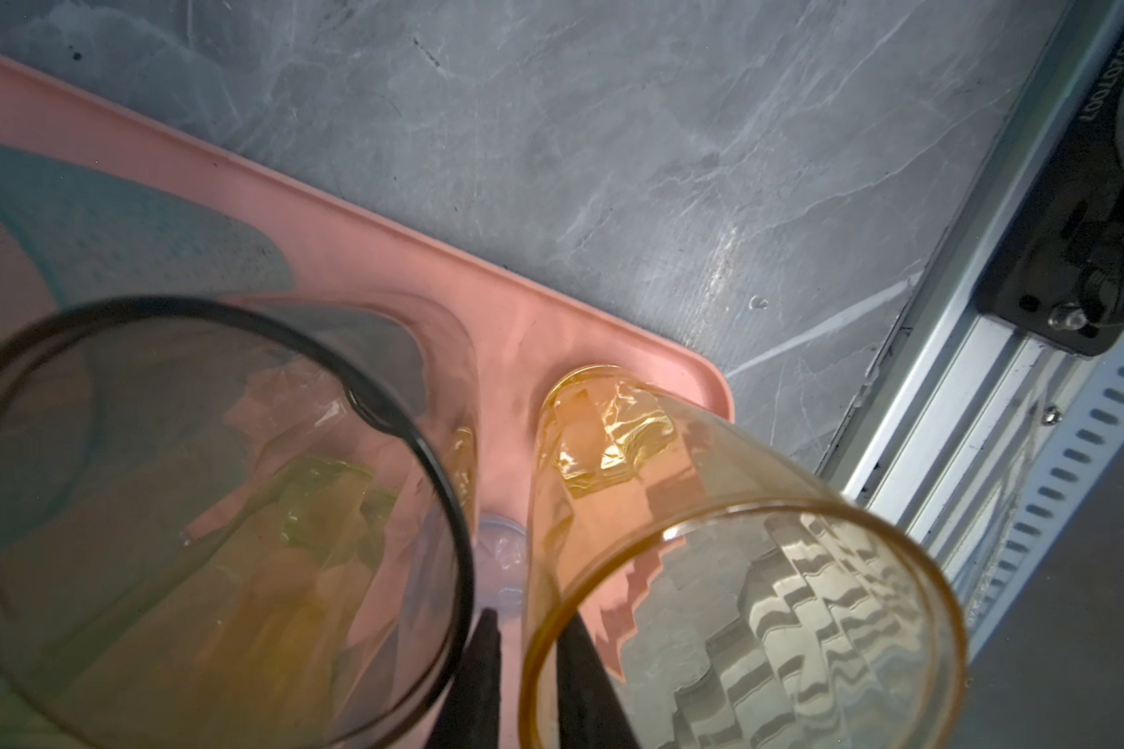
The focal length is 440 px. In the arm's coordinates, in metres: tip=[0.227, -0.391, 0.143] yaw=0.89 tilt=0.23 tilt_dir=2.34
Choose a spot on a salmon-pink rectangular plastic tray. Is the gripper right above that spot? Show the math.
Salmon-pink rectangular plastic tray: at (534, 333)
Where the gripper would land: (525, 431)
Error right in the picture ≈ 0.005 m
Error up in the picture ≈ 0.045 m
Picture right, in the arm's axes = (cos(yaw), sin(yaw)) = (cos(0.89), sin(0.89)) = (0.629, 0.777)
Picture up, in the arm's axes = (-sin(yaw), cos(yaw)) = (-0.777, 0.629)
Move = error right × picture right + error up × picture up = 0.005 × (0.629, 0.777) + 0.045 × (-0.777, 0.629) = (-0.032, 0.032) m
Goal = tip + move = (0.227, -0.391) + (-0.032, 0.032) = (0.195, -0.359) m
Distance to move = √((-0.032)² + 0.032²) = 0.045 m
Lined up (within 0.02 m)? 0.045 ≥ 0.02, so no
